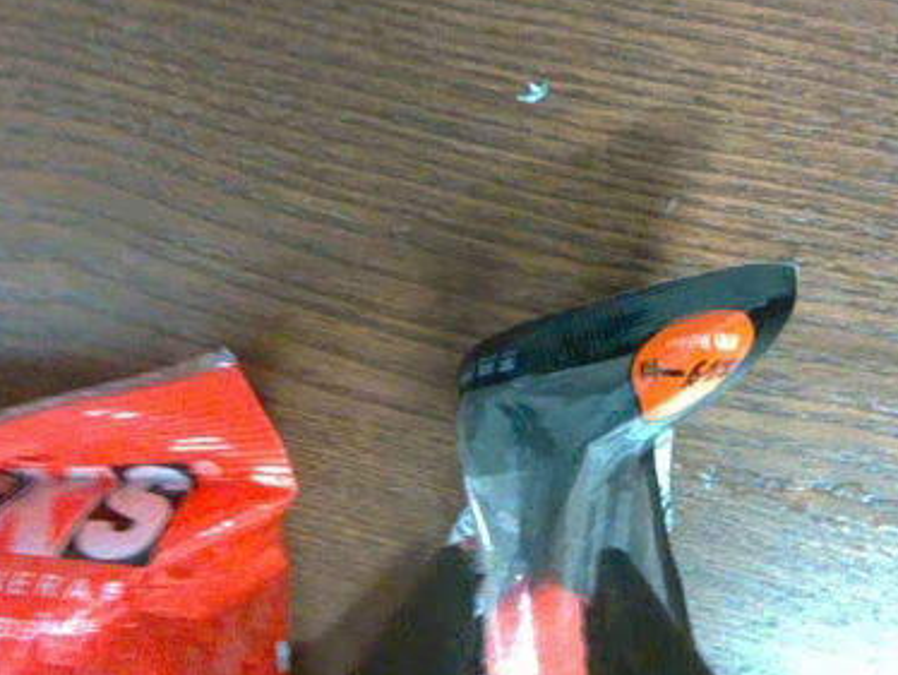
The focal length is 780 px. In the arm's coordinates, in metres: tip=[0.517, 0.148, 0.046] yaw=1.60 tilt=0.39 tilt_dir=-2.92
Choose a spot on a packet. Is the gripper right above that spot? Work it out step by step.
Packet: pixel (30, 568)
Where the gripper would land: (524, 588)
Gap right in the picture ~ -0.077 m
Gap up in the picture ~ -0.007 m (measured parallel to the ground, though from here the point appears above the landing spot)
Picture right, in the arm's axes = (cos(yaw), sin(yaw)) = (cos(1.60), sin(1.60)) = (-0.029, 1.000)
Picture up, in the arm's axes = (-sin(yaw), cos(yaw)) = (-1.000, -0.029)
Move = gap right * picture right + gap up * picture up = -0.077 * (-0.029, 1.000) + (-0.007) * (-1.000, -0.029) = (0.009, -0.077) m
Goal = tip + move = (0.517, 0.148) + (0.009, -0.077) = (0.526, 0.071) m
Distance to move = sqrt(0.009**2 + (-0.077)**2) = 0.078 m
Lined up (within 0.02 m)? 0.078 >= 0.02, so no
